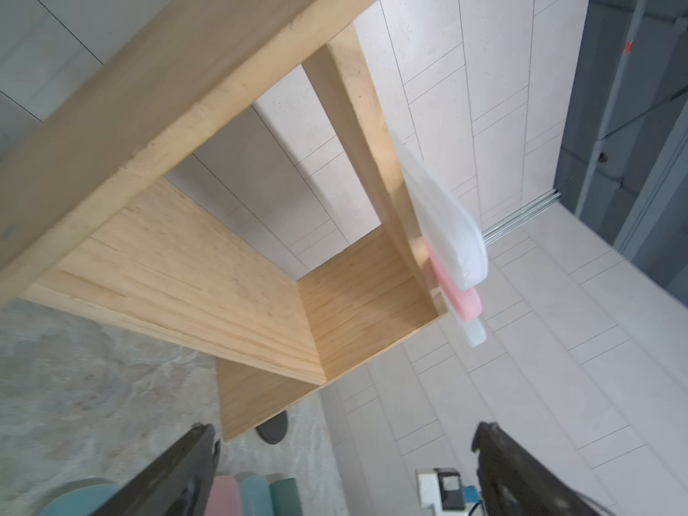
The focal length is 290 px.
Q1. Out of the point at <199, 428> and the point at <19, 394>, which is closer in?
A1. the point at <199, 428>

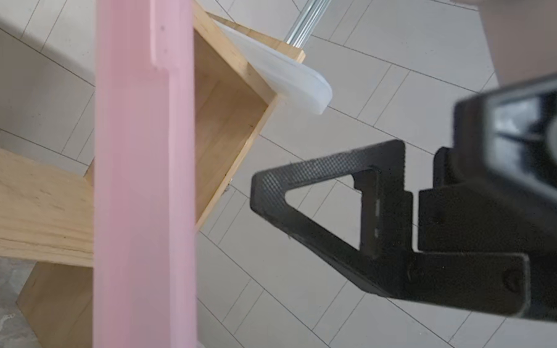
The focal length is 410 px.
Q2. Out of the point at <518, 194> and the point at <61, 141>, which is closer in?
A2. the point at <518, 194>

